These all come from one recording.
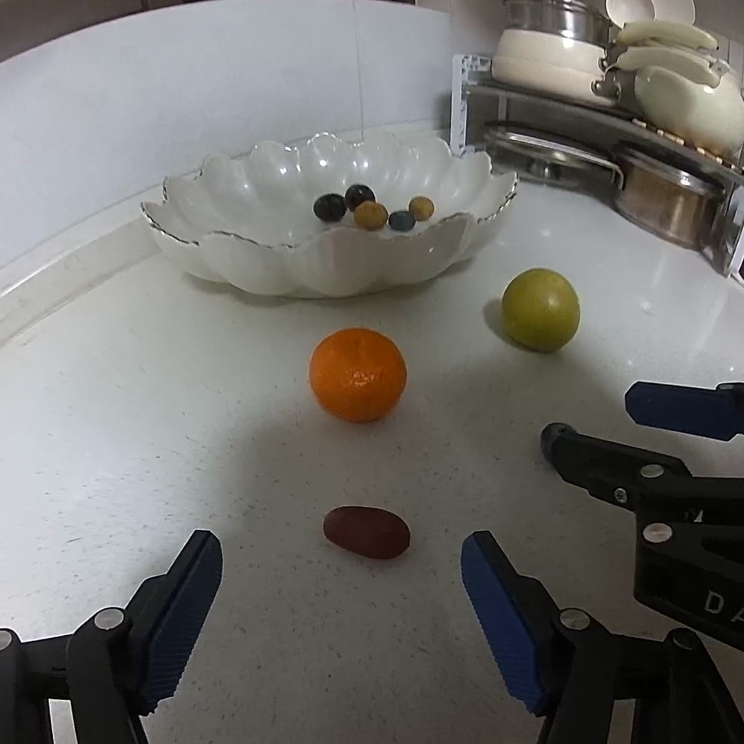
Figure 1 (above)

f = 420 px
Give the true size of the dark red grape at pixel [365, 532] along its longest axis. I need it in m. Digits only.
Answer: 0.034
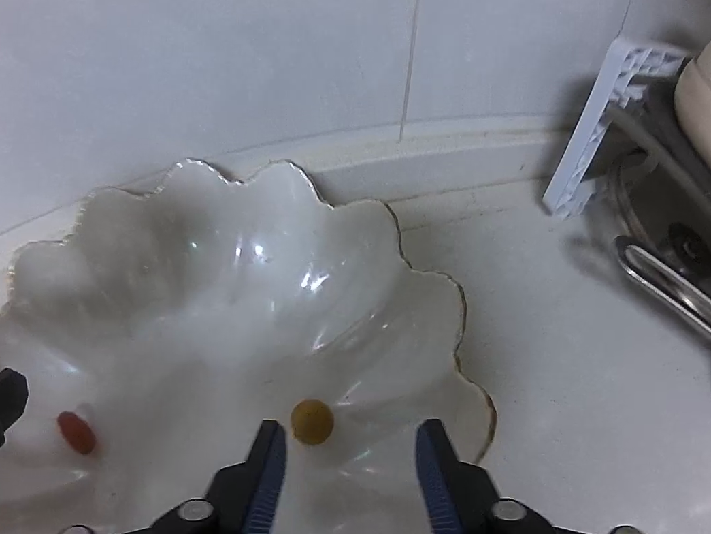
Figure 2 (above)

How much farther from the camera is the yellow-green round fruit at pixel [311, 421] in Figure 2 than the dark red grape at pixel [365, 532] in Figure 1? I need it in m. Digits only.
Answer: 0.059
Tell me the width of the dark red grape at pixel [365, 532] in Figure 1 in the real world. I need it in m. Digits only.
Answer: 0.019
